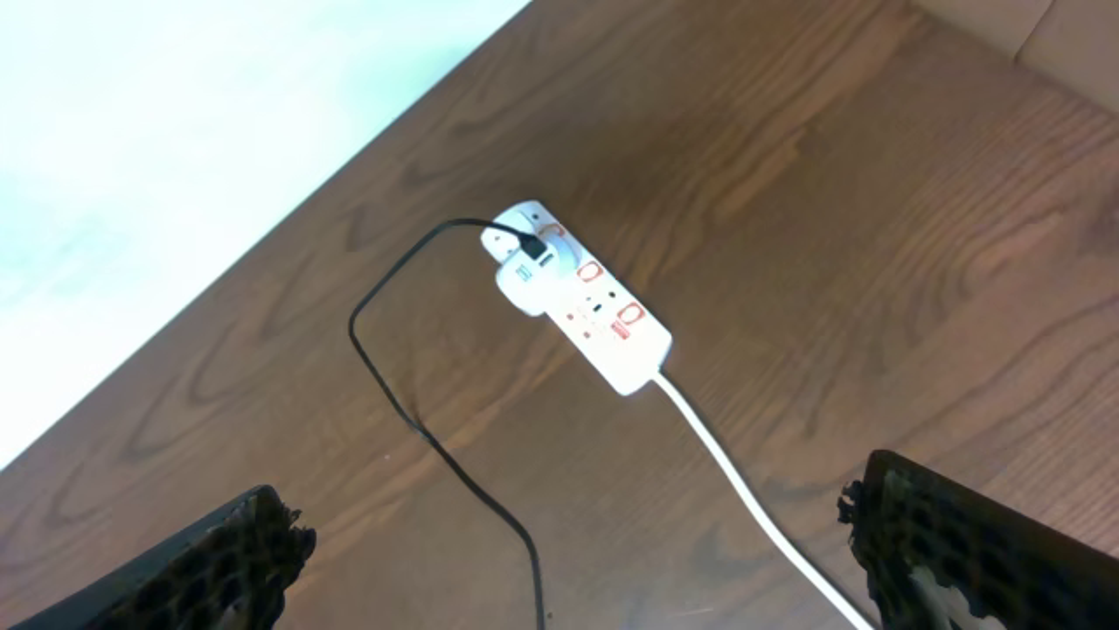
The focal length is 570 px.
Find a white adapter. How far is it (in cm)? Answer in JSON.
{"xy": [562, 286], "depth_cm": 49.1}
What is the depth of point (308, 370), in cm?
58.0
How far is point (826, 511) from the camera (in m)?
0.420
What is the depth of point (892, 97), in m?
0.501
